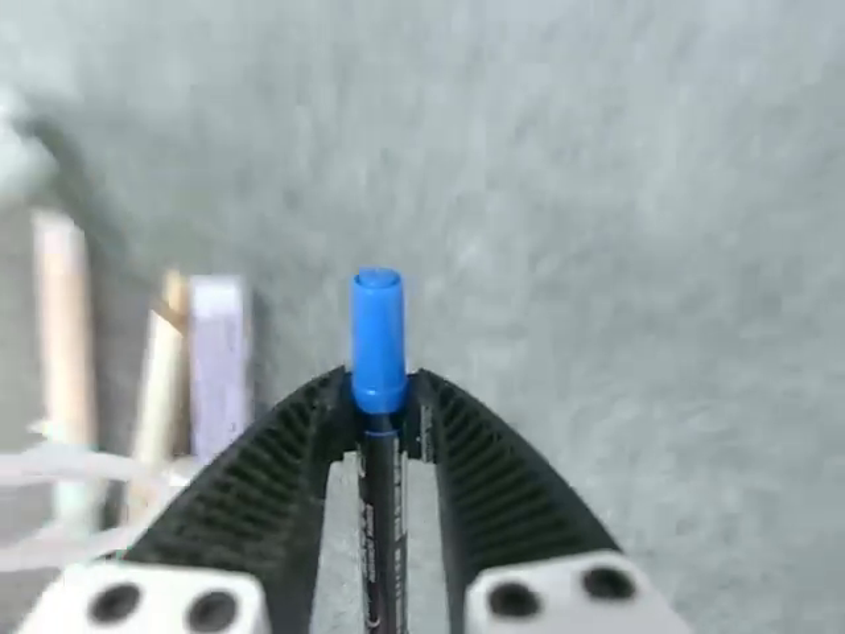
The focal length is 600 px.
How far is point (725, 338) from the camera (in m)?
0.196
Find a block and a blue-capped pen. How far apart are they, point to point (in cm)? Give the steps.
Block: at (218, 350), depth: about 19.3 cm
Blue-capped pen: at (378, 324), depth: about 12.2 cm
Gap in the image plane: about 5.7 cm
Depth gap = 19.3 - 12.2 = 7.1 cm
Distance = sqrt(gap in the image plane^2 + depth gap^2) = sqrt(5.7^2 + 7.1^2) = 9.1 cm
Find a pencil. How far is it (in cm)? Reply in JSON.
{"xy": [159, 383], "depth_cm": 19.3}
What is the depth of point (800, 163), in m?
0.189
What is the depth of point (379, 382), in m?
0.126
